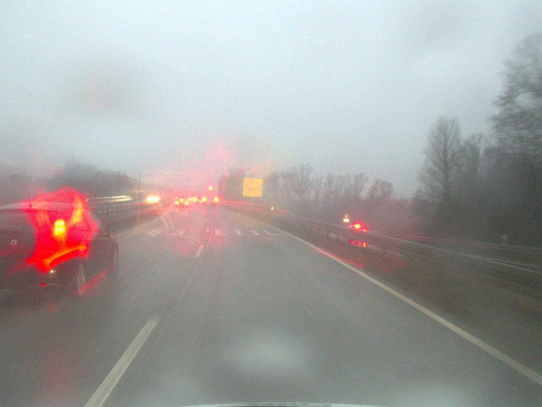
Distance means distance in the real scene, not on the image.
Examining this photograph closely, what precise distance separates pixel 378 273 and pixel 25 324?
742cm

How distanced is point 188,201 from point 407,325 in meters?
69.4

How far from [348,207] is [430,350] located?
70.1 metres

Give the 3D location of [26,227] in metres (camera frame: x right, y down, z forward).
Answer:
(-3.11, 0.29, 6.90)

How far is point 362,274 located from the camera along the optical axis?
468 inches

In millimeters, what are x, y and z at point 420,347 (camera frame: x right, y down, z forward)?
(1633, 1496, 6018)

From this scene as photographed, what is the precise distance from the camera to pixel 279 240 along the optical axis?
69.3 metres

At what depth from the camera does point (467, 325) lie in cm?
696

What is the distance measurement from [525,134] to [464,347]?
3665 cm

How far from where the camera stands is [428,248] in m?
10.1

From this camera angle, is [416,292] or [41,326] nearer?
[41,326]

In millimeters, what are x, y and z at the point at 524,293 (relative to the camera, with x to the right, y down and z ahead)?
(3397, 1146, 7404)

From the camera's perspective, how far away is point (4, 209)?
6748 millimetres

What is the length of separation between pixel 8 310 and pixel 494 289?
683 centimetres

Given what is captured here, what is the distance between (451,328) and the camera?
22.8ft

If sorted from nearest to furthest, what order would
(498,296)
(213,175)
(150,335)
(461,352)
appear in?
(461,352)
(150,335)
(498,296)
(213,175)

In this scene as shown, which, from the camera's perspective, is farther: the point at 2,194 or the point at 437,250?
the point at 437,250

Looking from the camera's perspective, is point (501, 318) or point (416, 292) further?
point (416, 292)

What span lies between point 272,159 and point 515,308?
202 ft

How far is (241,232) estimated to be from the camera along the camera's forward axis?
6930 cm

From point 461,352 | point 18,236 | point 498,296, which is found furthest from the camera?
point 498,296

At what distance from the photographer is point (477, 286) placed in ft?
32.9

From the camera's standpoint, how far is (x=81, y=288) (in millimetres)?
8706
